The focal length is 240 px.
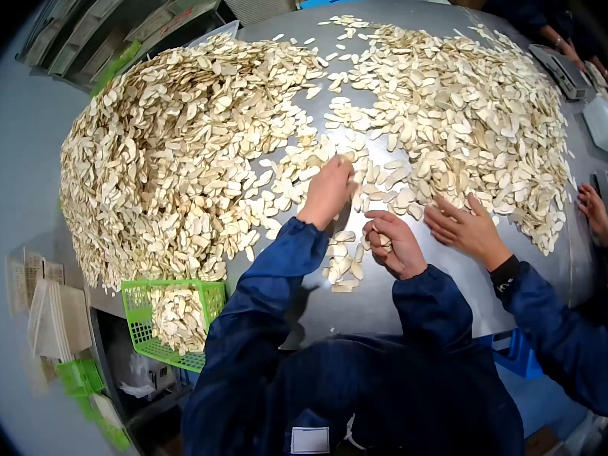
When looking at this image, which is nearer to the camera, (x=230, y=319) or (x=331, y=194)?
(x=230, y=319)

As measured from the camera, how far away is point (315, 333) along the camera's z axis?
1.460 feet

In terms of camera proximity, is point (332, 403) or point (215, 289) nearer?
point (332, 403)

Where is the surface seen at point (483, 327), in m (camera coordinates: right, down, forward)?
(0.368, 0.198, 0.341)

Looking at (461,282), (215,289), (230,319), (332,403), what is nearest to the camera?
(332,403)

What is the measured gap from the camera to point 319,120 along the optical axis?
1.632 ft

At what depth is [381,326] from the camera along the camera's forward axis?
0.41 m

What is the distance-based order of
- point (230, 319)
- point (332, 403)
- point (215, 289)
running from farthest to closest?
point (215, 289), point (230, 319), point (332, 403)

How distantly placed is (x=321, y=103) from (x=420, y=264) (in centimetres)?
41.8

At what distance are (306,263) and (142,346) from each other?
58.3 cm

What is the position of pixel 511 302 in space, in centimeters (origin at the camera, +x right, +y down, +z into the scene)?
(36.3, 12.3, 27.1)

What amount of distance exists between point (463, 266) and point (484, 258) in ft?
0.18

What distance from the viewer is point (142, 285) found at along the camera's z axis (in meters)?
0.56

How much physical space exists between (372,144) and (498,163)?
10.89 inches

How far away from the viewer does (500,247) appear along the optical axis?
1.000 feet

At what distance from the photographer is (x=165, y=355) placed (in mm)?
467

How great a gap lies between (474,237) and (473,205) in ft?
0.19

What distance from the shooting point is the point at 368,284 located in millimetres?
431

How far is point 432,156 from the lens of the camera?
1.287 feet

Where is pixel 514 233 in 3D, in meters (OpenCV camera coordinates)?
(0.442, 0.002, 0.344)

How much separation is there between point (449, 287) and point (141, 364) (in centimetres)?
165.8

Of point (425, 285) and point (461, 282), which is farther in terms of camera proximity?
point (461, 282)

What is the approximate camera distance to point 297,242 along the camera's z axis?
35.1cm
